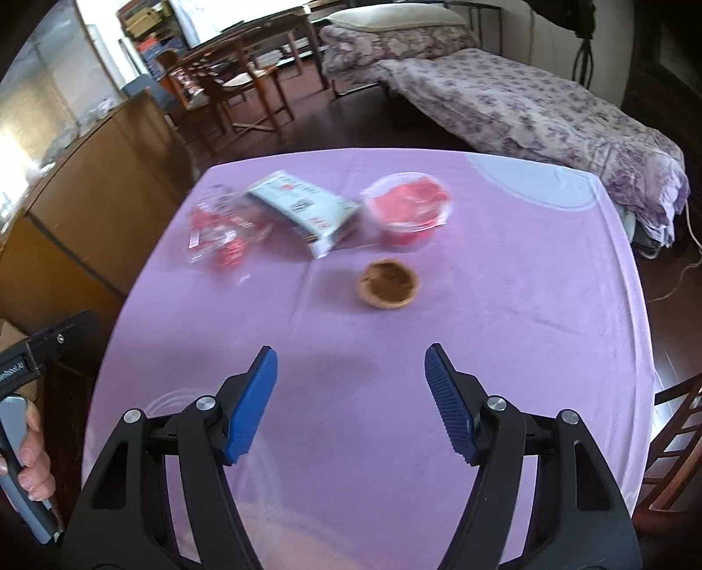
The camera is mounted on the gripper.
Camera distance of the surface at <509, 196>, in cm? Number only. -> 18.5
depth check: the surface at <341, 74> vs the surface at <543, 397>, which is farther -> surface at <341, 74>
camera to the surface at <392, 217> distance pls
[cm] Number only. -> 15.7
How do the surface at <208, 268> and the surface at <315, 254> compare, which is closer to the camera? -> surface at <315, 254>
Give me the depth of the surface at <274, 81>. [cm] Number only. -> 116.9
